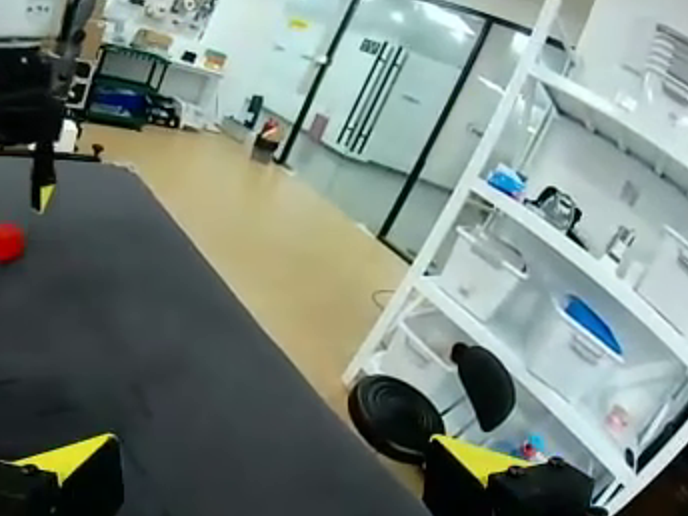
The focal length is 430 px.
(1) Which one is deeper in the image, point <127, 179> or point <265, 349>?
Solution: point <127, 179>
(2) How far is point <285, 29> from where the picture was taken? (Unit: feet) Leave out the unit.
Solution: 14.6
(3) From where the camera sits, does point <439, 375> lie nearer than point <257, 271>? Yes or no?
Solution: Yes.
